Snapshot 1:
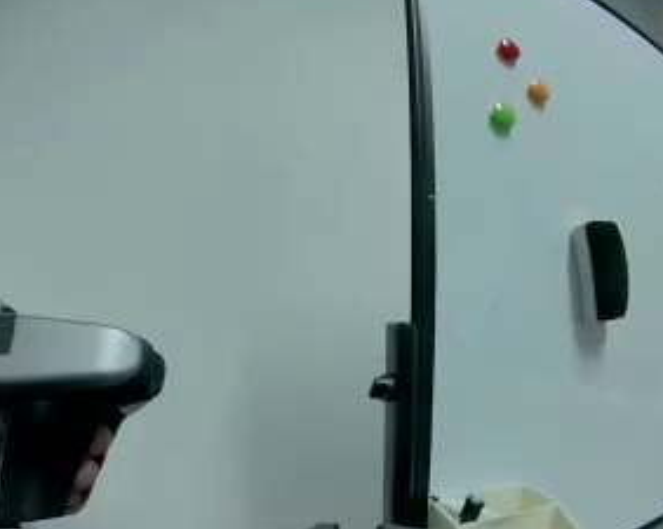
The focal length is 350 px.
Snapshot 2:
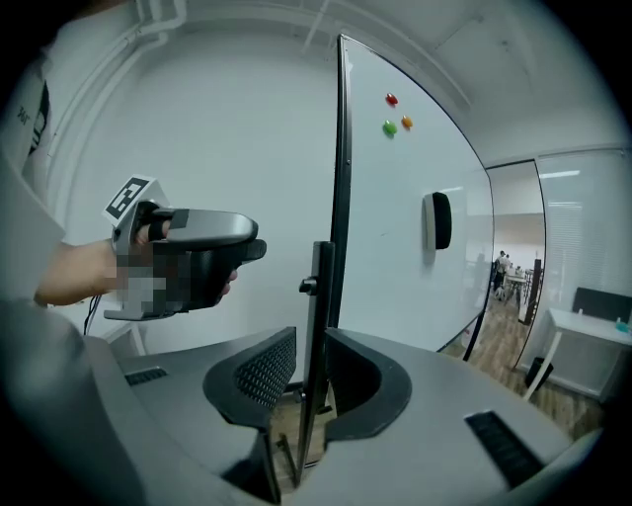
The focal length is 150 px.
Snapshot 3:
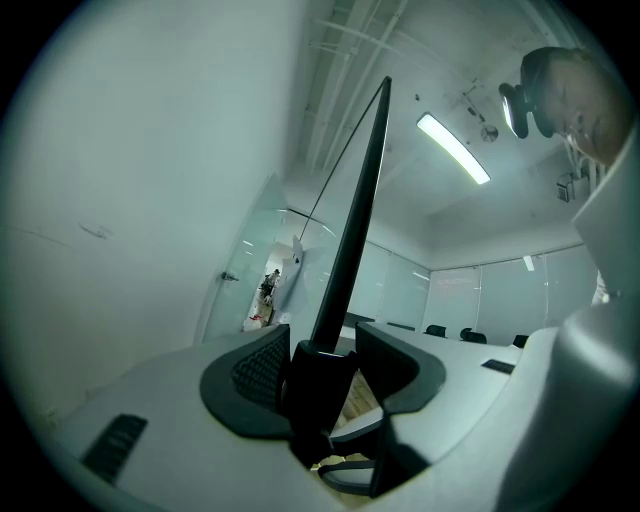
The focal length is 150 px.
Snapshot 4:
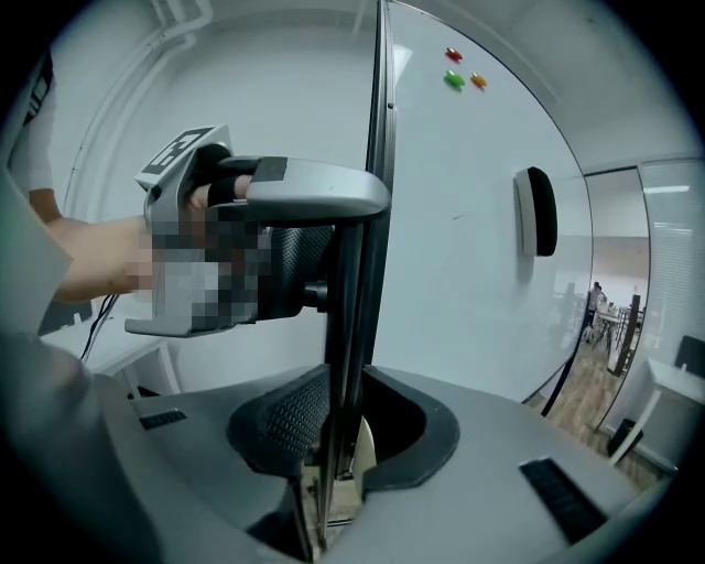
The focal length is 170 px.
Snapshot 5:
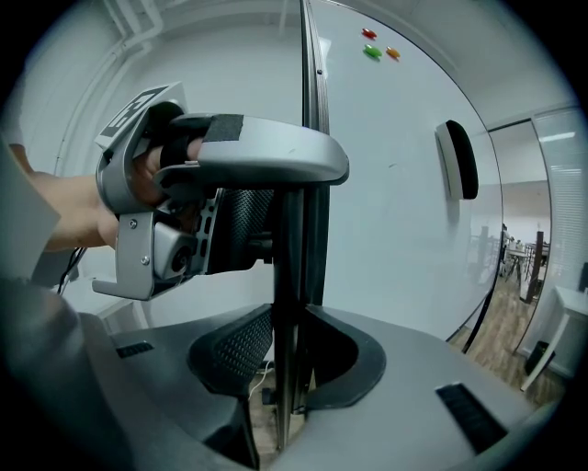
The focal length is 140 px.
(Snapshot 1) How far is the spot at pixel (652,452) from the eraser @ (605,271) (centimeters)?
Approximately 32.4 centimetres.
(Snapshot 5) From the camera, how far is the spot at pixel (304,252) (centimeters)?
Approximately 10.3 centimetres.
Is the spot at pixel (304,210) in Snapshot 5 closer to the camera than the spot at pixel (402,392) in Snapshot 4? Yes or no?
No.
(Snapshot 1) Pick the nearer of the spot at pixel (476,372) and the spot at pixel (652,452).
The spot at pixel (476,372).
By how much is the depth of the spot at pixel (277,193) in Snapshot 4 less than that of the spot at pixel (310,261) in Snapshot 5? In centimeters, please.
3.7 centimetres.
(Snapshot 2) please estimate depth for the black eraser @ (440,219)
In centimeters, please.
Approximately 24.4 centimetres.
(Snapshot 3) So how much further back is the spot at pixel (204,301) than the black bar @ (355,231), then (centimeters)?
Approximately 105.7 centimetres.
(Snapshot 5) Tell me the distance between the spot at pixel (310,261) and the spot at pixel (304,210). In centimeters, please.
Approximately 3.9 centimetres.
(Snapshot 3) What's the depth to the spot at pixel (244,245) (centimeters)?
Approximately 163.8 centimetres.
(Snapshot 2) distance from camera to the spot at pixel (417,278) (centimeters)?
Approximately 26.9 centimetres.
